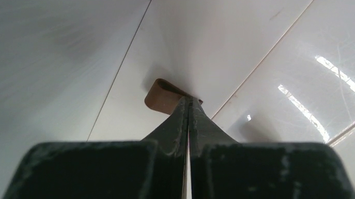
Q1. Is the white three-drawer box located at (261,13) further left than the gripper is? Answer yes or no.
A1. No.

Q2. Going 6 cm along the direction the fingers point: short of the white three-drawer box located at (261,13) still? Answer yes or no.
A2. No.

